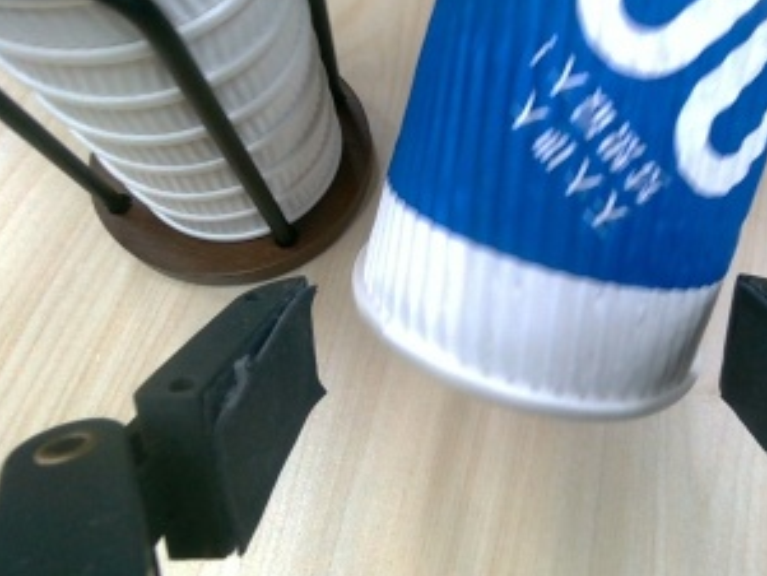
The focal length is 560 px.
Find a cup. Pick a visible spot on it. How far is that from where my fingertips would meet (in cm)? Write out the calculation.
Where the fingertips would meet: at (514, 309), depth ≈ 11.4 cm
Cup: at (602, 77), depth ≈ 7.4 cm
Forward = object depth − fingertip depth = 7.4 − 11.4 = -4.0 cm
Right of the fingertips ≈ 0.9 cm
Down from the fingertips ≈ -3.4 cm
Total distance = √(forward² + right² + down²) = √((-4.0)² + 0.9² + (-3.4)²) = 5.3 cm
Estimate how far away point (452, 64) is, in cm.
8.2
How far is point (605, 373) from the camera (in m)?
0.089
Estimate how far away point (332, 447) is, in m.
0.188
